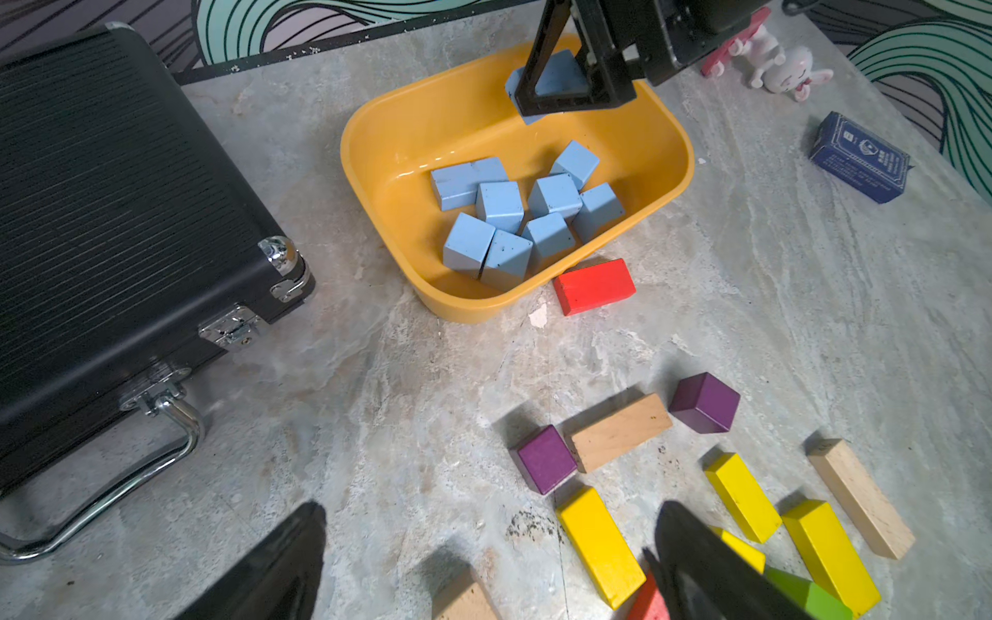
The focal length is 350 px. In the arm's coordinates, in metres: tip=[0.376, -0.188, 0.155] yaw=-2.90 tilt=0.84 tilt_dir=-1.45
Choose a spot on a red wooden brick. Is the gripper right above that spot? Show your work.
Red wooden brick: at (593, 285)
Where the gripper would land: (461, 479)
Error right in the picture ≈ 0.102 m
Error up in the picture ≈ 0.133 m
Picture right, in the arm's axes = (cos(yaw), sin(yaw)) = (cos(-2.90), sin(-2.90)) = (-0.971, -0.239)
Picture up, in the arm's axes = (-sin(yaw), cos(yaw)) = (0.239, -0.971)
Move = error right × picture right + error up × picture up = 0.102 × (-0.971, -0.239) + 0.133 × (0.239, -0.971) = (-0.067, -0.154) m
Goal = tip + move = (0.376, -0.188) + (-0.067, -0.154) = (0.309, -0.342) m
Distance to move = √((-0.067)² + (-0.154)²) = 0.168 m
Lined up (within 0.02 m)? 0.168 ≥ 0.02, so no
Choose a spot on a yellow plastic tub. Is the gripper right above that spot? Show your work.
Yellow plastic tub: at (375, 160)
Where the gripper would land: (461, 479)
Error right in the picture ≈ -0.073 m
Error up in the picture ≈ 0.214 m
Picture right, in the arm's axes = (cos(yaw), sin(yaw)) = (cos(-2.90), sin(-2.90)) = (-0.971, -0.239)
Picture up, in the arm's axes = (-sin(yaw), cos(yaw)) = (0.239, -0.971)
Move = error right × picture right + error up × picture up = -0.073 × (-0.971, -0.239) + 0.214 × (0.239, -0.971) = (0.122, -0.190) m
Goal = tip + move = (0.376, -0.188) + (0.122, -0.190) = (0.498, -0.378) m
Distance to move = √(0.122² + (-0.190)²) = 0.226 m
Lined up (within 0.02 m)? 0.226 ≥ 0.02, so no
